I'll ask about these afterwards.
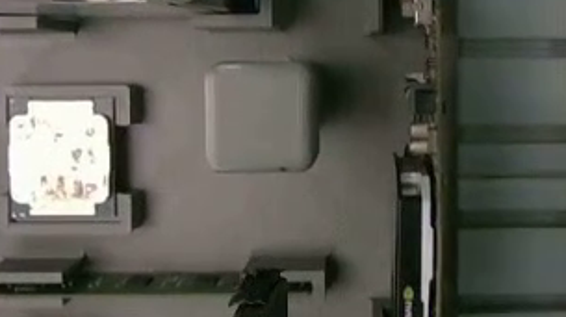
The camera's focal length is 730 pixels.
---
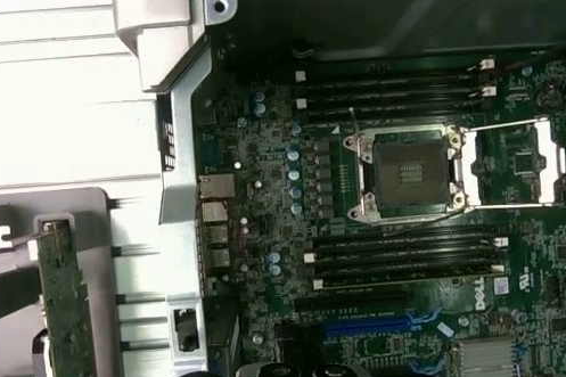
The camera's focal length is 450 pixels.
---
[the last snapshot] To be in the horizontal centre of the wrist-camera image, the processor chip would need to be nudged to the left.
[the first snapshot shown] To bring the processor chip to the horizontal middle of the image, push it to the right.
